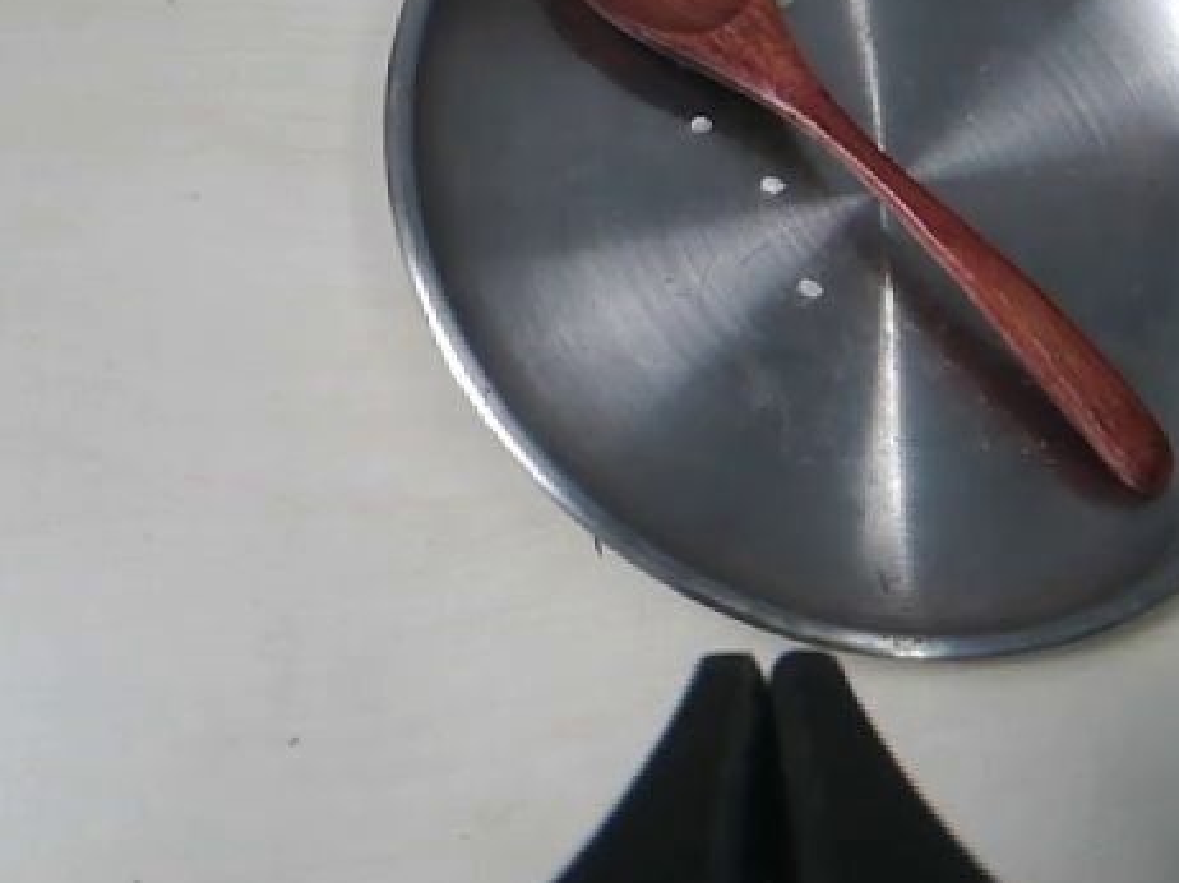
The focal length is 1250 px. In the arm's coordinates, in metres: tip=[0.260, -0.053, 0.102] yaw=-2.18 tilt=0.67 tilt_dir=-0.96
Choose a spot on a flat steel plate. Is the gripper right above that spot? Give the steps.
Flat steel plate: pixel (1113, 167)
Going straight down, the gripper lands at: (597, 752)
Gap right in the image ≈ 0.109 m
Gap up in the image ≈ 0.125 m
Image right, in the arm's axes = (cos(yaw), sin(yaw)) = (cos(-2.18), sin(-2.18)) = (-0.572, -0.820)
Image up, in the arm's axes = (-sin(yaw), cos(yaw)) = (0.820, -0.572)
Move = gap right × image right + gap up × image up = 0.109 × (-0.572, -0.820) + 0.125 × (0.820, -0.572) = (0.040, -0.161) m
Target = tip + move = (0.260, -0.053) + (0.040, -0.161) = (0.300, -0.214) m
Length of the move = √(0.040² + (-0.161)²) = 0.166 m
Lined up (within 0.02 m)? 0.166 ≥ 0.02, so no
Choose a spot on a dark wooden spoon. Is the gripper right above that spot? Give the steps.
Dark wooden spoon: pixel (833, 128)
Going straight down, the gripper lands at: (597, 752)
Gap right in the image ≈ 0.041 m
Gap up in the image ≈ 0.120 m
Image right, in the arm's axes = (cos(yaw), sin(yaw)) = (cos(-2.18), sin(-2.18)) = (-0.572, -0.820)
Image up, in the arm's axes = (-sin(yaw), cos(yaw)) = (0.820, -0.572)
Move = gap right × image right + gap up × image up = 0.041 × (-0.572, -0.820) + 0.120 × (0.820, -0.572) = (0.075, -0.102) m
Target = tip + move = (0.260, -0.053) + (0.075, -0.102) = (0.335, -0.155) m
Length of the move = √(0.075² + (-0.102)²) = 0.127 m
Lined up (within 0.02 m)? 0.127 ≥ 0.02, so no
